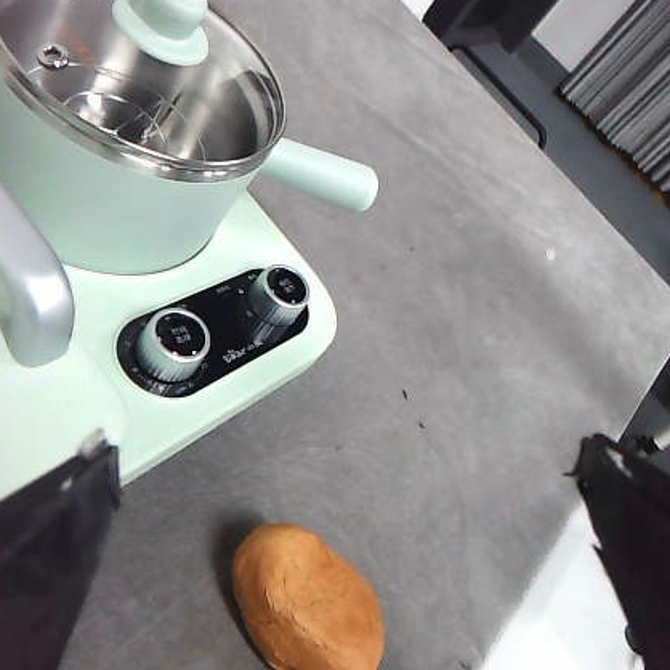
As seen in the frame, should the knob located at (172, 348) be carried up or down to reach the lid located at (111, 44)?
up
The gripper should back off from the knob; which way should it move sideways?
right
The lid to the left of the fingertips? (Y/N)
Y
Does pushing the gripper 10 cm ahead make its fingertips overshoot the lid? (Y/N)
N
